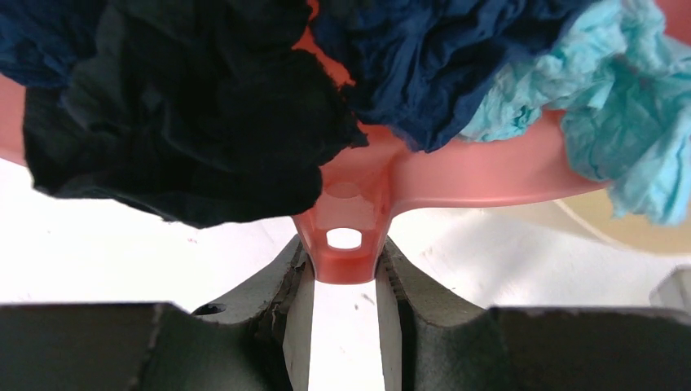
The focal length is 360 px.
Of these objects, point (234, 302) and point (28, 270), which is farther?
point (28, 270)

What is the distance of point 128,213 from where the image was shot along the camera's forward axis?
422mm

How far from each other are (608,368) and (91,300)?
1.737 feet

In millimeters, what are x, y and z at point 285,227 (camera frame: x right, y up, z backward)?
(-75, -32, -412)

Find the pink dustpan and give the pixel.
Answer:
(456,175)

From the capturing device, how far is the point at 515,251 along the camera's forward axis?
398 mm

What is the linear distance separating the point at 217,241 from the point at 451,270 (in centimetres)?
27.4

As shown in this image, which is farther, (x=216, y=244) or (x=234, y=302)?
(x=216, y=244)

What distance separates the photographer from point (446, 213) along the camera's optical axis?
1.313 ft

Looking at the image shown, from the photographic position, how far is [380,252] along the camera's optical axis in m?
0.121

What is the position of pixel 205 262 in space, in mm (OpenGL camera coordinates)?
(-171, -74, -417)

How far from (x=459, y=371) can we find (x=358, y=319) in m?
0.380

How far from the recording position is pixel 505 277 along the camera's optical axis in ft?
1.306

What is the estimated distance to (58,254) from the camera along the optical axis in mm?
426

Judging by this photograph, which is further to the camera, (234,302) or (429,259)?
(429,259)

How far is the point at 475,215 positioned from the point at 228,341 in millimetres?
387

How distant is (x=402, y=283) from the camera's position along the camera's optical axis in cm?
9.2

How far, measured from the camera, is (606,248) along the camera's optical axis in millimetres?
391
